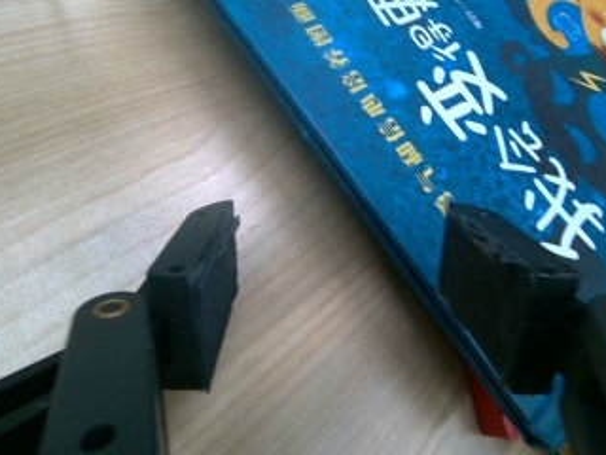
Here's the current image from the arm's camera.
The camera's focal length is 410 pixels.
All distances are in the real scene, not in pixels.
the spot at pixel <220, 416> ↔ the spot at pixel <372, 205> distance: 2.8 in
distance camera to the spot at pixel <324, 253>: 5.4 in
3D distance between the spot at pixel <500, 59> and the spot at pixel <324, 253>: 4.4 in
